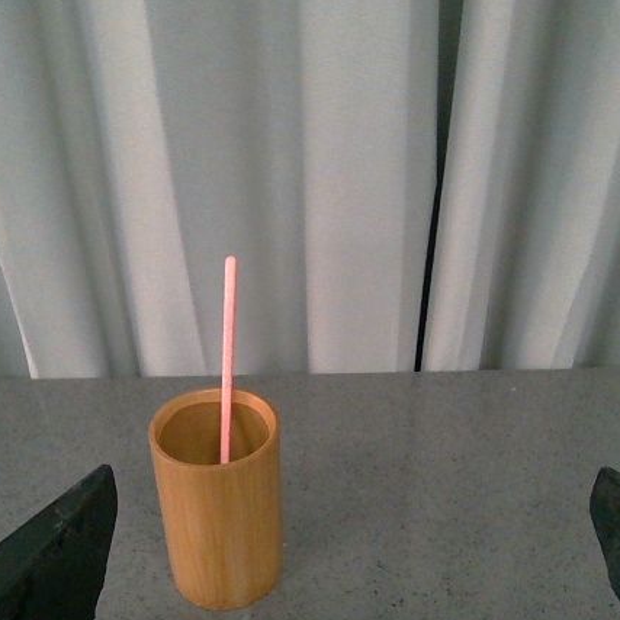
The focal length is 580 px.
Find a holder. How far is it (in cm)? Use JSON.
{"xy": [219, 527], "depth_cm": 35.2}
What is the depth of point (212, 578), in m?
0.377
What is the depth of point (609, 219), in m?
0.568
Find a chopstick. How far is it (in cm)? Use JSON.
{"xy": [228, 362], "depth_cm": 39.4}
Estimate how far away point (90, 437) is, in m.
0.566
